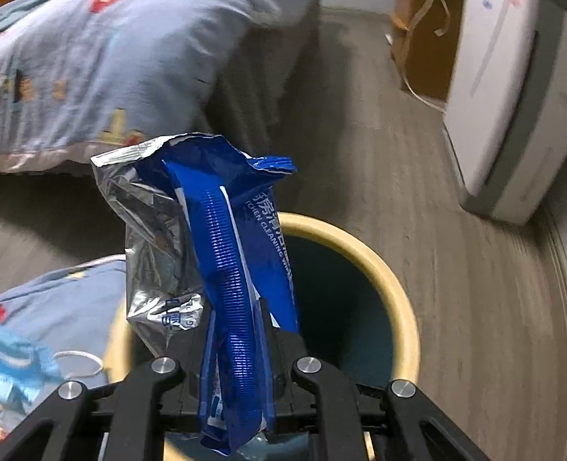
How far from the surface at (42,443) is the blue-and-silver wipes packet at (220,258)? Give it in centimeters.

8.5 cm.

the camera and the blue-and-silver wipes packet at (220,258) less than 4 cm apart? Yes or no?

No.

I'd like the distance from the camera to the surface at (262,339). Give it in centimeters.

9.4 cm.

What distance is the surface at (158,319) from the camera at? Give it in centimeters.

12.0 cm.

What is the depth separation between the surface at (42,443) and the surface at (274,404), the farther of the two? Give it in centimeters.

3.0 cm.

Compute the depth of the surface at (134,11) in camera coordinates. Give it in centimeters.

24.7 cm.

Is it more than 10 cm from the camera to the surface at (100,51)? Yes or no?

Yes.

